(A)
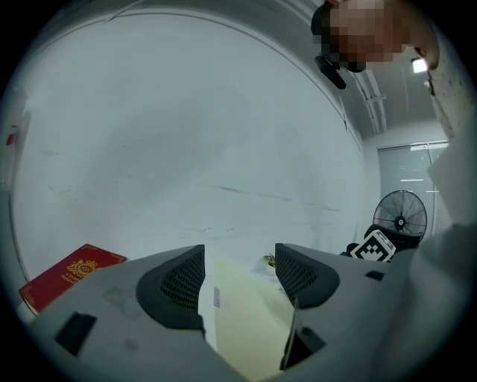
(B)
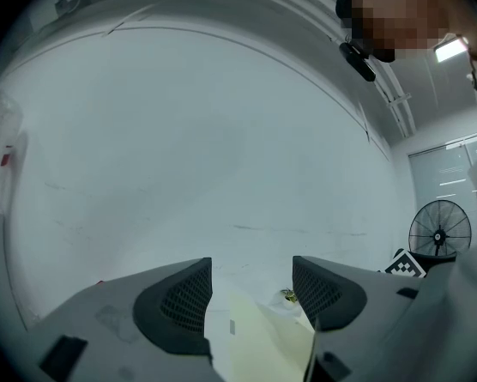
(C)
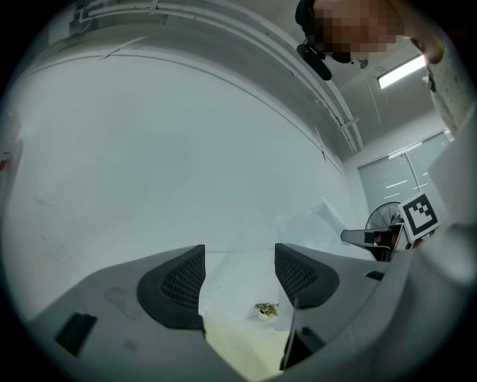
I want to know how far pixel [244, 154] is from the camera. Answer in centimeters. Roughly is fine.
53 centimetres.
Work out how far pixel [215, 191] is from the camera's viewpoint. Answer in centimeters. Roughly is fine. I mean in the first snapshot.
33 centimetres.
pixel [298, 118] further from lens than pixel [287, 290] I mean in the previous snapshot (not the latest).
Yes.
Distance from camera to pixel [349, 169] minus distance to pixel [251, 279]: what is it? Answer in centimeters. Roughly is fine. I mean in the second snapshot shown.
28 centimetres.
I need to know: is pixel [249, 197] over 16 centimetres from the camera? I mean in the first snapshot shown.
Yes.
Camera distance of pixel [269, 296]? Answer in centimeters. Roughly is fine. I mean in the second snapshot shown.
40 centimetres.
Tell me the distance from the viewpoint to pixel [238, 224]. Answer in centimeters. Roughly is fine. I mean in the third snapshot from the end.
37 centimetres.
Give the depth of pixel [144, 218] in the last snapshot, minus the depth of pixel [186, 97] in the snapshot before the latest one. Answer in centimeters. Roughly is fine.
-16 centimetres.
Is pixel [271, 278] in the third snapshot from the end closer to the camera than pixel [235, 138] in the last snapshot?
Yes.
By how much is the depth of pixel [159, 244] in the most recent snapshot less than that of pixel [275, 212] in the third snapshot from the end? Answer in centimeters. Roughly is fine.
16 centimetres.
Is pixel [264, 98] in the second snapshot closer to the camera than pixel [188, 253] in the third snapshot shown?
No.
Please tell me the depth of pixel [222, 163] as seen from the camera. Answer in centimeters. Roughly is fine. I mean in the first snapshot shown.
34 centimetres.
